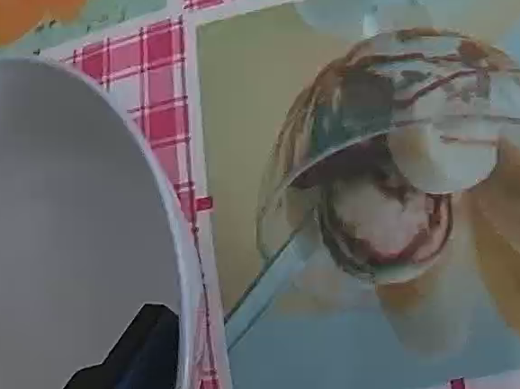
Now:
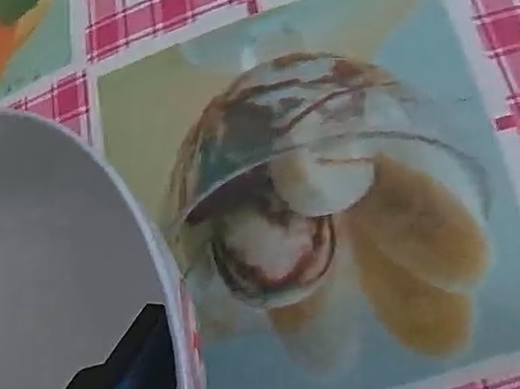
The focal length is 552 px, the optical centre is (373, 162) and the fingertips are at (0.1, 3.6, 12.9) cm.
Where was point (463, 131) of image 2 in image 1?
out of view
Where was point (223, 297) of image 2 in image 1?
[327, 269]
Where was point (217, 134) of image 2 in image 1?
[332, 99]
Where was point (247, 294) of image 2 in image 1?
[355, 267]
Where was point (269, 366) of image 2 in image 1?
[372, 345]
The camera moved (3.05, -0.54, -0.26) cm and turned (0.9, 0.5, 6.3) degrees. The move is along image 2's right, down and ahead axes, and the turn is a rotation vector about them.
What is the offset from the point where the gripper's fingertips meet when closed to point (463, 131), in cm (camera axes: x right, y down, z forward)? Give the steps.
Same point in image 1: out of view, so can't triangulate
Depth by eye ≈ 14.6 cm
Right of the camera = (x − centre x) × depth ÷ focal length = (463 − 373) × 14.6 ÷ 552 = 2.4 cm
Down from the camera = (y − centre y) × depth ÷ focal length = (131 − 162) × 14.6 ÷ 552 = -0.8 cm
From the fingertips = (right, down, depth) − fingertips = (2.4, -0.8, 14.6) − (0.1, 3.6, 12.9) = (2.3, -4.4, 1.7) cm
Is that point where the fingertips would close? no
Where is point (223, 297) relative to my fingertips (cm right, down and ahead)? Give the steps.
Same point in image 1: (327, 269)
Lens distortion: small
Without the rotation = (327, 269) rotated by (-0.9, -0.5, -6.3) degrees = (335, 283)
Shift in x = 335 − 223 = 112 px
Pixels from centre = 335 − 373 = -38 px
Depth = (focal length × move right − pixels from centre × move ahead) ÷ shift = (552 × 3.05 − (-38) × (-0.26)) ÷ 112 = (1683.6 − 9.88) ÷ 112 = 1673.72 ÷ 112 = 14.9 cm
Right of the camera ≈ -4.3 cm
Down from the camera ≈ 3.8 cm
From the fingertips = (right, down, depth) − fingertips = (-4.3, 3.8, 14.9) − (0.1, 3.6, 12.9) = (-4.4, 0.2, 2.0) cm
Is that point where the fingertips would close? no
